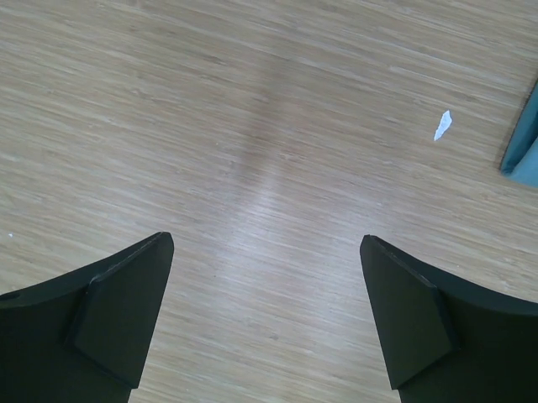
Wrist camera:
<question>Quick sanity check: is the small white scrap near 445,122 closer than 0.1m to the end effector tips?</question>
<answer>no</answer>
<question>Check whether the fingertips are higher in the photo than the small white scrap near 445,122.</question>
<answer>no</answer>
